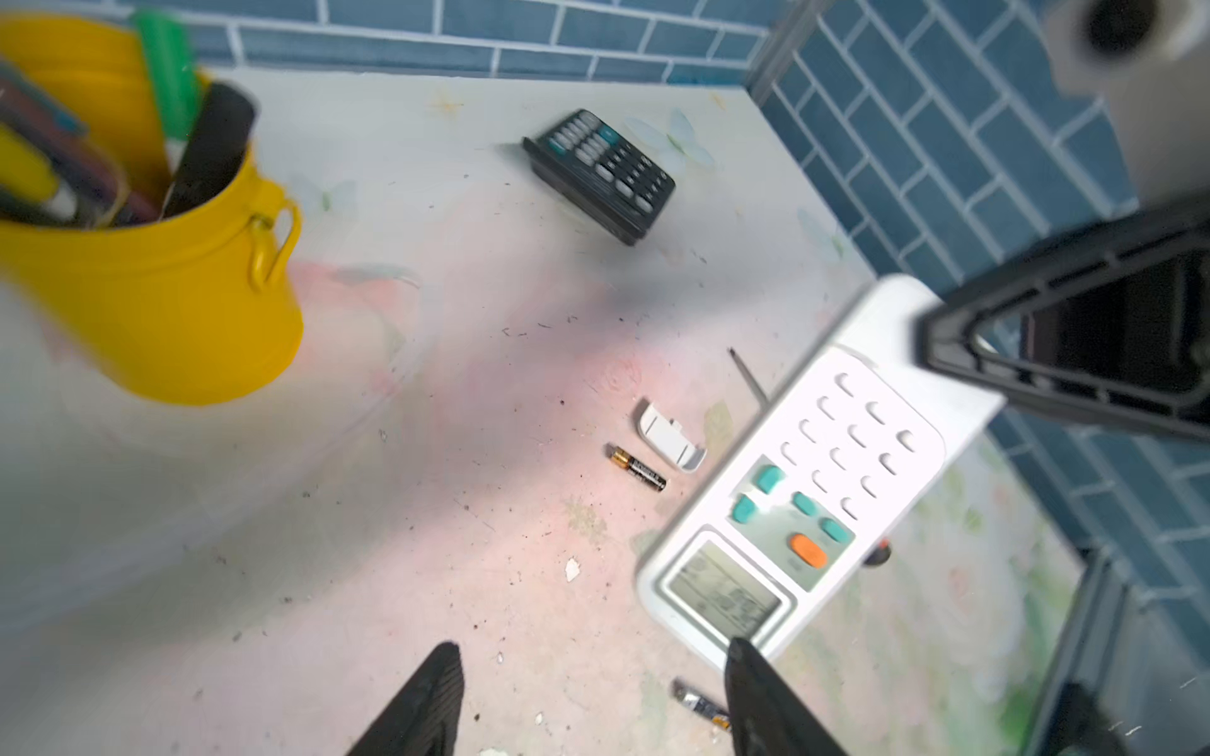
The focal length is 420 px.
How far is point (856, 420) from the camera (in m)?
0.139
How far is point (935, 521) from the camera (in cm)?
41.9
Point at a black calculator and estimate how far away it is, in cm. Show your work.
Pixel: (581, 155)
Edges: (549, 131), (657, 216)
Apparent span = √((657 - 549)² + (216 - 131)²) = 137 px
True span ≈ 11.8 cm
Distance = focal length · true span / apparent span = 420 · 11.8 / 137 = 36.2 cm
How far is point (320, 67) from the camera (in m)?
0.365
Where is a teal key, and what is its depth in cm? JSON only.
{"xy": [745, 508], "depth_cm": 14.1}
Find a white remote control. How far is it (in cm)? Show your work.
Pixel: (867, 426)
Edges: (684, 640), (918, 368)
Apparent span = √((918 - 684)² + (640 - 368)²) = 359 px
True span ≈ 11.4 cm
Distance = focal length · true span / apparent span = 420 · 11.4 / 359 = 13.3 cm
